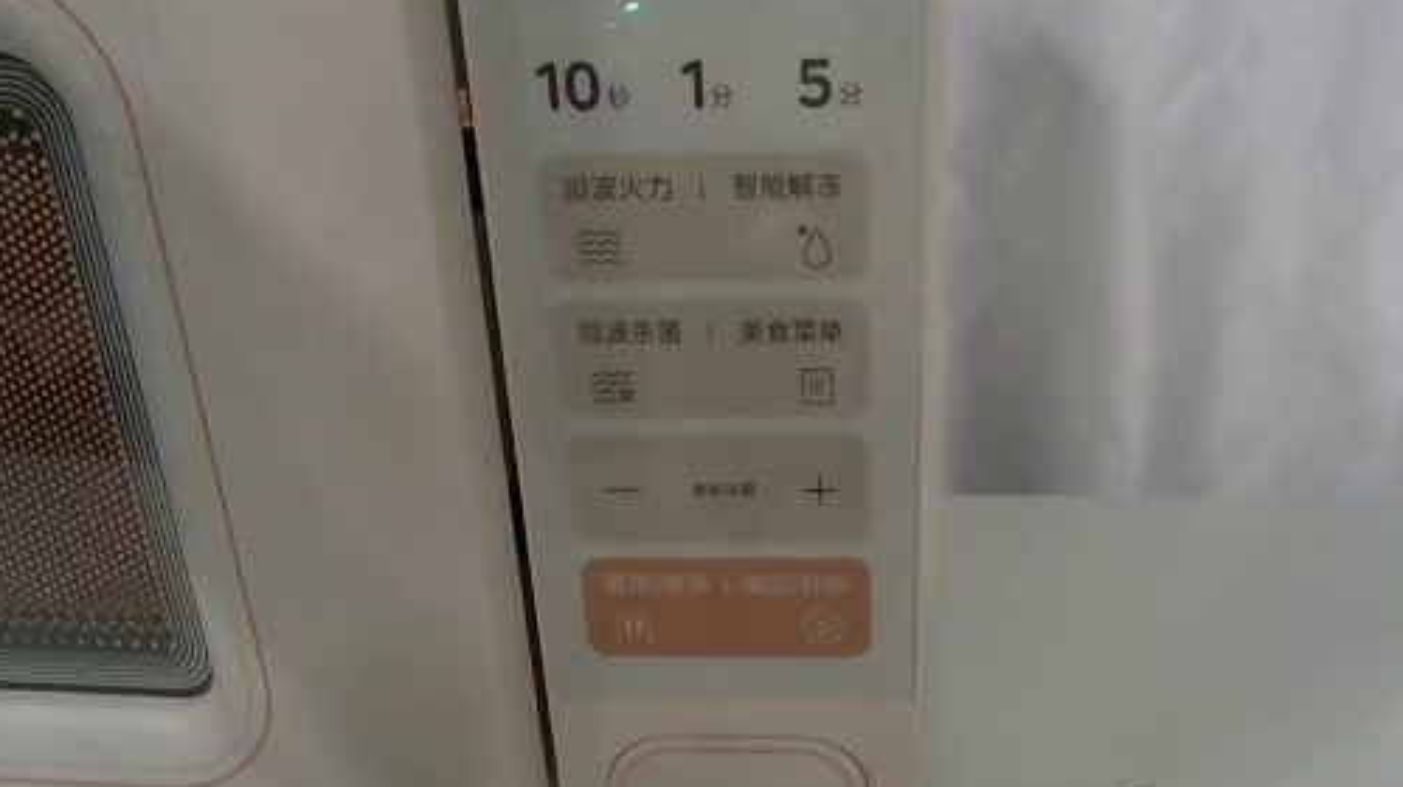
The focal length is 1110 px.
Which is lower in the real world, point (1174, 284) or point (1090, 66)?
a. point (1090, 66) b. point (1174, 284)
b

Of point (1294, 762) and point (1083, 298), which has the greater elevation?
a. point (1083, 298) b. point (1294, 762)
a

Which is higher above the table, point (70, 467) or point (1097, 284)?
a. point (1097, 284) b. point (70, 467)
b

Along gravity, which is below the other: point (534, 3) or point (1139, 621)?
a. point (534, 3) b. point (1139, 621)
b

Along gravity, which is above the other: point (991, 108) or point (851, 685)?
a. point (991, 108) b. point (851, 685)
a

